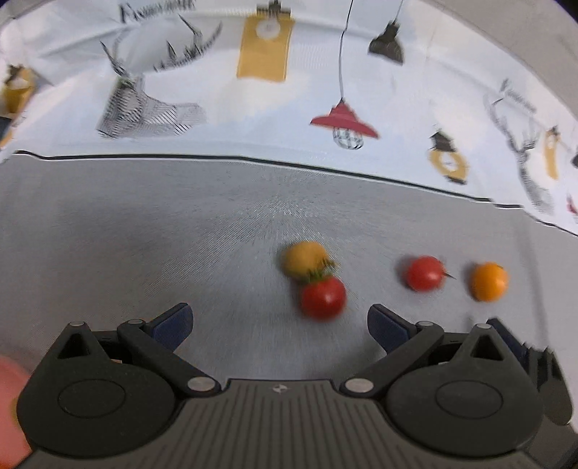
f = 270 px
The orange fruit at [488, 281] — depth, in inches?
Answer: Roughly 7.5 in.
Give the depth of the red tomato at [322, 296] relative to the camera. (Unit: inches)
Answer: Somewhere near 6.4 in.
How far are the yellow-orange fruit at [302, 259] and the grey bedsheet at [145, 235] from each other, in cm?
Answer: approx 11.9 cm
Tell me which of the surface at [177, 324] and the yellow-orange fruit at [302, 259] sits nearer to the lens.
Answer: Should be the surface at [177, 324].
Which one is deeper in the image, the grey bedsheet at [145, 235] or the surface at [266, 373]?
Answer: The grey bedsheet at [145, 235] is further away.
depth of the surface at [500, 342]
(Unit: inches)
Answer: Approximately 2.7 in.
